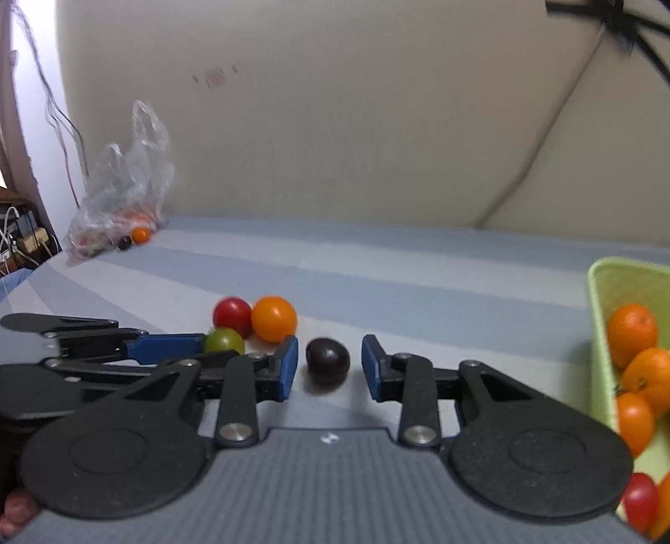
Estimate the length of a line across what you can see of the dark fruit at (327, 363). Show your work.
True span ≈ 2.3 cm
Edges: (307, 363), (350, 363)
Span in the image = 350 − 307 = 43 px
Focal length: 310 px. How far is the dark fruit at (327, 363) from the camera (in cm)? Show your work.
Depth = focal length × true span / span in the image = 310 × 2.3 / 43 = 16.6 cm
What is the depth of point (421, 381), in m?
0.080
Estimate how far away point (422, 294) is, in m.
0.232
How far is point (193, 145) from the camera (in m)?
0.440
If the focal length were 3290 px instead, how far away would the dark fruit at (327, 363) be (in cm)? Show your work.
Depth = focal length × true span / span in the image = 3290 × 2.3 / 43 = 176.0 cm
